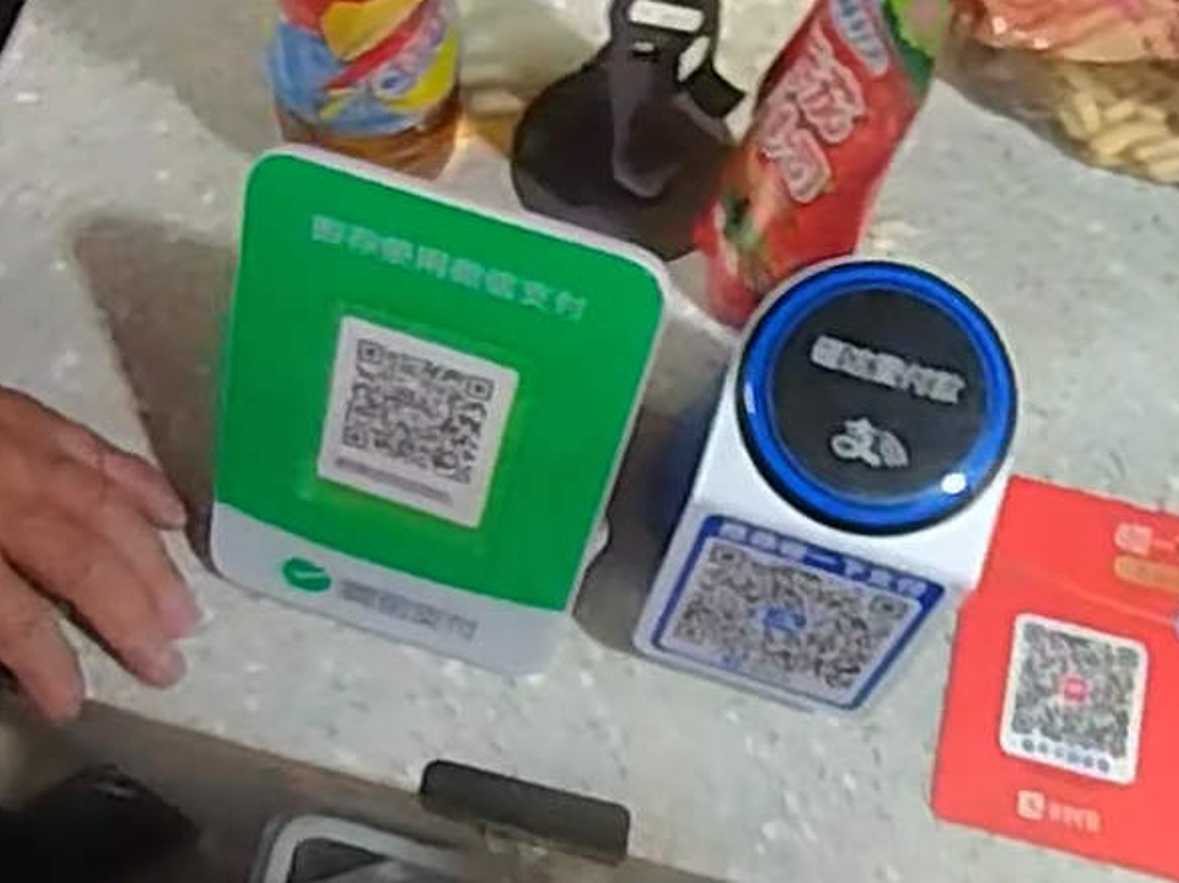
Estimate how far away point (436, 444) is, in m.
0.380
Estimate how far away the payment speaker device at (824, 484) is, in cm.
43.2
